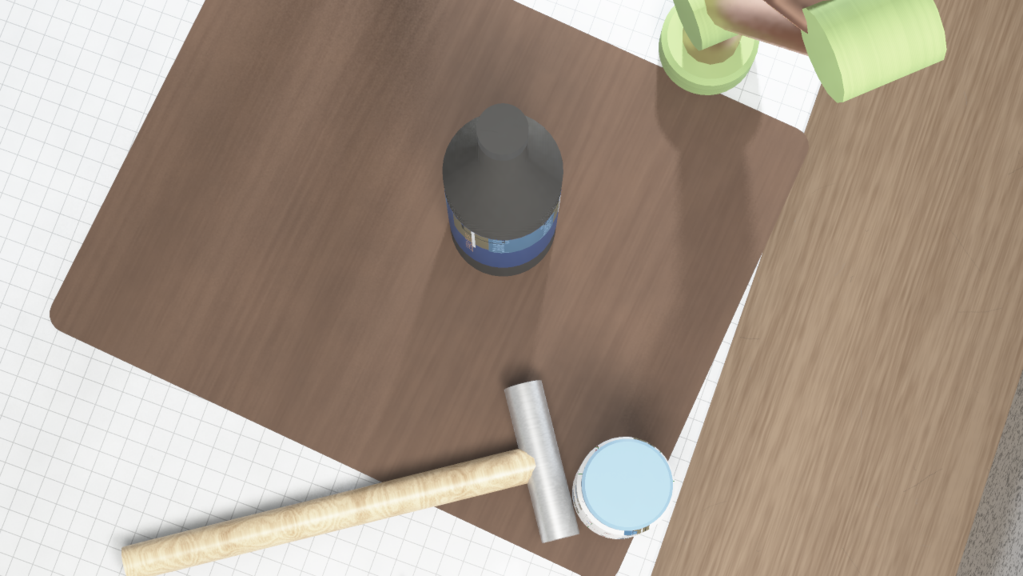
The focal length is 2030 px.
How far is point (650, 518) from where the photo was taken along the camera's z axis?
51.52 inches

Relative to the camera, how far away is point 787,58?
4.844 ft

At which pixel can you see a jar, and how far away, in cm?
(623, 488), 131.2 cm

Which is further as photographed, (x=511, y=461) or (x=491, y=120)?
(x=511, y=461)

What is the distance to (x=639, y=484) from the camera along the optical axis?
131.2 centimetres

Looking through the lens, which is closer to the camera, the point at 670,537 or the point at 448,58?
the point at 448,58

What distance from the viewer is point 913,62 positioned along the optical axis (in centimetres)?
104.0

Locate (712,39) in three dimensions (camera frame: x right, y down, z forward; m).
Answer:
(0.132, -0.163, 1.334)

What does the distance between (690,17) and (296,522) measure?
436mm

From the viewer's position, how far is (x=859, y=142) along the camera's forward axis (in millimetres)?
2082

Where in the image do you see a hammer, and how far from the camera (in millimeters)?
(388, 499), 1402 millimeters

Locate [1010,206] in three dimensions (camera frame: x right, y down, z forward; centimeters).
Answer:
(51.0, -8.3, 207.3)

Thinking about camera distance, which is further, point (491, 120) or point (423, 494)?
point (423, 494)

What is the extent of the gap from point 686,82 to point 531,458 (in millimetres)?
290

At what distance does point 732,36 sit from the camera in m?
1.342

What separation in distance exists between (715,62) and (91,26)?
0.453m

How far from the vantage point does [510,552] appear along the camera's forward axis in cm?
142.3

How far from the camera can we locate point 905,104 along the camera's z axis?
2088 millimetres

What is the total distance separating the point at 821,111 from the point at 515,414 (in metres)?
0.790
